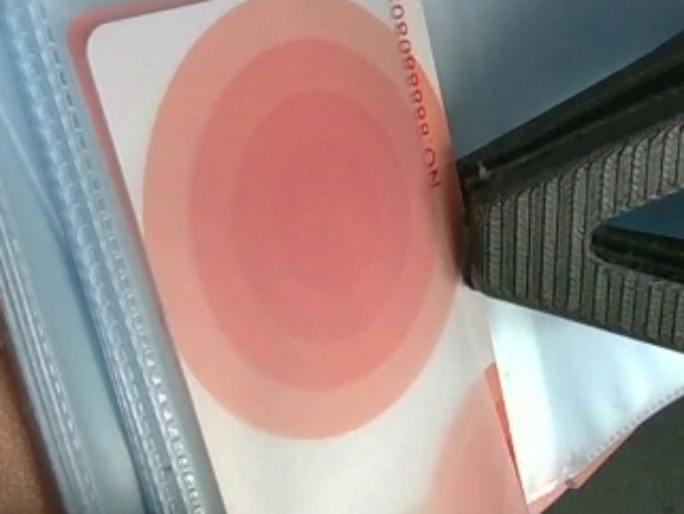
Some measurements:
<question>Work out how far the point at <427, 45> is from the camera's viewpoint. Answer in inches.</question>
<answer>4.7 in</answer>
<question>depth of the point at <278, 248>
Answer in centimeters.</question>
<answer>9.8 cm</answer>
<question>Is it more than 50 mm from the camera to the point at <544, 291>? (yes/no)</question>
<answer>yes</answer>
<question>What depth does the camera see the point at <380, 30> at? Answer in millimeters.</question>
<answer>112 mm</answer>
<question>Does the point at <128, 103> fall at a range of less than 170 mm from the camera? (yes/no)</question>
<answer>yes</answer>
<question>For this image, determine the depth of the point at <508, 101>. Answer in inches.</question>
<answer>5.4 in</answer>
